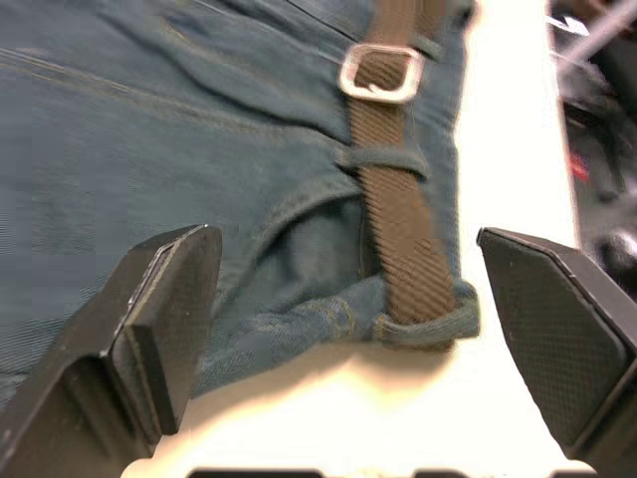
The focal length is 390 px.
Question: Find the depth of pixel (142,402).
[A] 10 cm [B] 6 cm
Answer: [B]

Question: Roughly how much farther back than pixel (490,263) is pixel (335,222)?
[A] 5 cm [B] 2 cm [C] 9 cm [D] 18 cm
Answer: [C]

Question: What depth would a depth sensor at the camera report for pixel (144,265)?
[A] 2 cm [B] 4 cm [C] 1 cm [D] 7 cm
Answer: [D]

